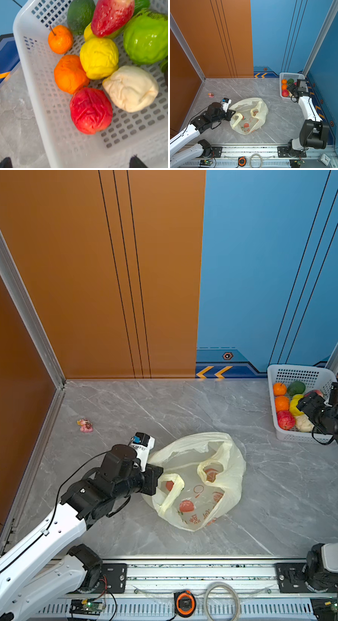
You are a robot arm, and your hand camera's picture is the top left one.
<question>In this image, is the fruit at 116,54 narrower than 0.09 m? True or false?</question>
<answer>True.</answer>
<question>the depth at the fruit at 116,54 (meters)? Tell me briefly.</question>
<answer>Approximately 0.25 m.</answer>
